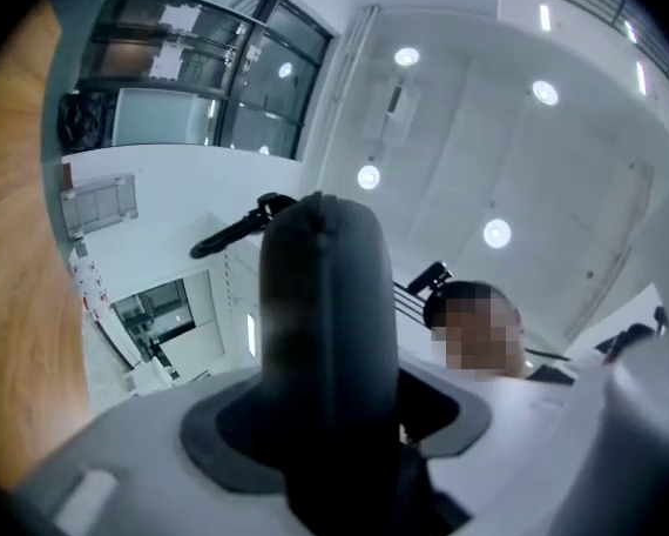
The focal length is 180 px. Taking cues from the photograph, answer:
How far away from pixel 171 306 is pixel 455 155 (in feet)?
21.013

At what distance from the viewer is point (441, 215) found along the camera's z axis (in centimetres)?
322.4

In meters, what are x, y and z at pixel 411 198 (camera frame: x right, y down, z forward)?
(1.600, -1.472, 3.427)

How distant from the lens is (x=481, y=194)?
270.7cm

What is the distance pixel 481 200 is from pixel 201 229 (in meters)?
5.124

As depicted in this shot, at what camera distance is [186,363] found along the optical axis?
3.268 metres

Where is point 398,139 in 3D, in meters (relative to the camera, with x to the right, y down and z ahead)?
(1.274, -2.592, 3.029)

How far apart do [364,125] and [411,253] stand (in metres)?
2.950

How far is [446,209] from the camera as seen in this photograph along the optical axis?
314.5 cm

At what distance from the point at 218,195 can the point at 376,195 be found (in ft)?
10.184

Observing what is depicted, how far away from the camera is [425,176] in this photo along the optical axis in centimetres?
317.6

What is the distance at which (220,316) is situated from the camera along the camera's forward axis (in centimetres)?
373.6

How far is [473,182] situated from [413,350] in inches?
132.25

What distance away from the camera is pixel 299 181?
151.37 inches

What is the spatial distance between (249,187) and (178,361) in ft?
14.075

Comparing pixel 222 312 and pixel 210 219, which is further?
pixel 222 312

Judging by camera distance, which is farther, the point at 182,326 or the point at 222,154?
the point at 182,326

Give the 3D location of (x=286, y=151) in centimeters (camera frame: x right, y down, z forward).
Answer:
(-105.0, -261.7, 350.6)

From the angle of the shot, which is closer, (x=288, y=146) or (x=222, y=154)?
(x=222, y=154)

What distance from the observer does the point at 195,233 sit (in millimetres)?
2512

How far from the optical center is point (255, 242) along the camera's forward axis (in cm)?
216.9
